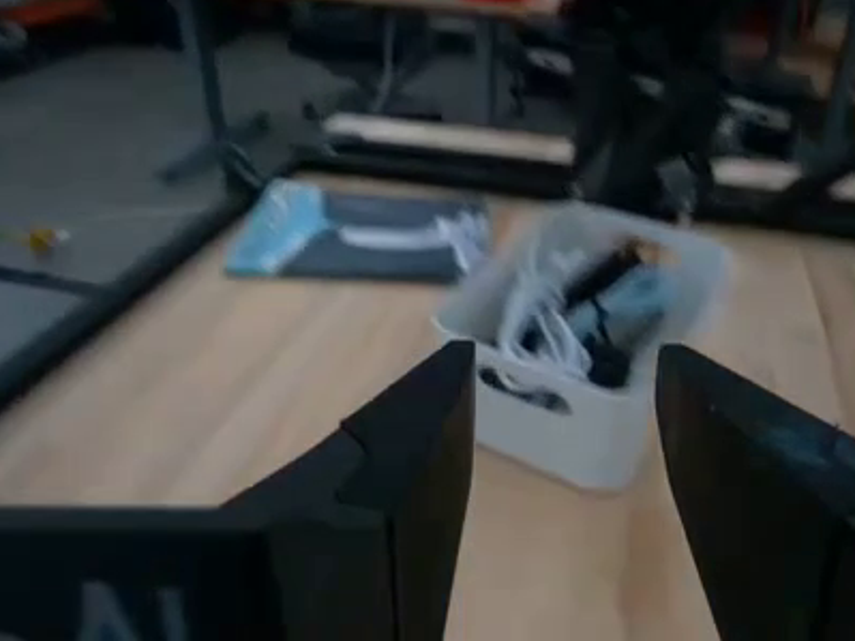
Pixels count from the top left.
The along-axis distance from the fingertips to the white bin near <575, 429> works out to 23 cm.
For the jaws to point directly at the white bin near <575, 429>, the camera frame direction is down.
